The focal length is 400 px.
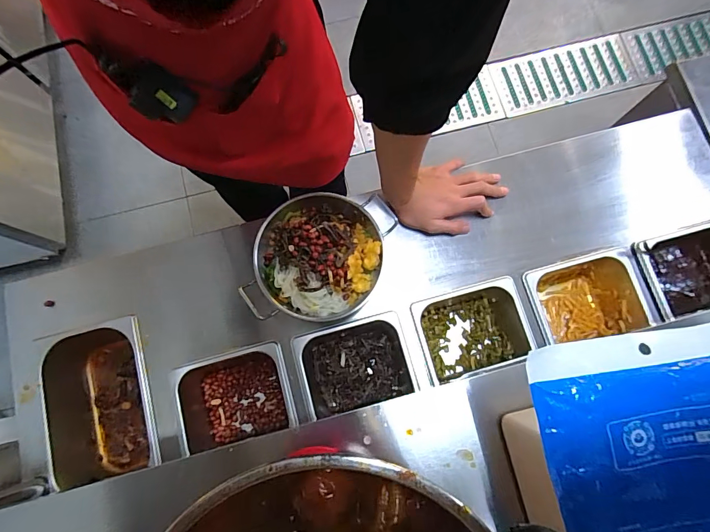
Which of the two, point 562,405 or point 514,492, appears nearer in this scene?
point 562,405

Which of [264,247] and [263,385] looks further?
[263,385]

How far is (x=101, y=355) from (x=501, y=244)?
70.6cm

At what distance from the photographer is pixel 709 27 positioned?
1.66 metres

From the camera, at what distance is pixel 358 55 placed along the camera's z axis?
41.5cm

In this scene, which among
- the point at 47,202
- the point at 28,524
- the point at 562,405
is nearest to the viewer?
the point at 562,405

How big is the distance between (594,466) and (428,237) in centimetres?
41.6

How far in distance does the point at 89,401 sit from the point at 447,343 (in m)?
0.61

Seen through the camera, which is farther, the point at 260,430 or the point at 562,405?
the point at 260,430

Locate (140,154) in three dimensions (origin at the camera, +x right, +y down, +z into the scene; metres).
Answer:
(-0.792, -0.411, 1.461)

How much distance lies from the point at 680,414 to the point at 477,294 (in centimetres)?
40.2

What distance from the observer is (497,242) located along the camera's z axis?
64.9cm

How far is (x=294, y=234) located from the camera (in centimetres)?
58.0

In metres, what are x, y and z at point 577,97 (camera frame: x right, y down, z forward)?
(0.878, -0.665, 1.563)

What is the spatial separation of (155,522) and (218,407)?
17.2 centimetres

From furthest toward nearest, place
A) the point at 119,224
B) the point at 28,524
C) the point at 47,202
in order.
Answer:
the point at 119,224, the point at 47,202, the point at 28,524

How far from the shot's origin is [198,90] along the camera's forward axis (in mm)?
544

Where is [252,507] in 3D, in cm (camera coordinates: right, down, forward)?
(-7.3, 17.2, 28.3)

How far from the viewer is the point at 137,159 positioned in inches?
57.54

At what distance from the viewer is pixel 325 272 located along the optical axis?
22.47 inches

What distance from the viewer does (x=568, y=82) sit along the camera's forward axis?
1.58 meters

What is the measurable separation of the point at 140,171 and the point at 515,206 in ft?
4.42

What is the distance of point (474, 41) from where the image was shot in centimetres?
34.5
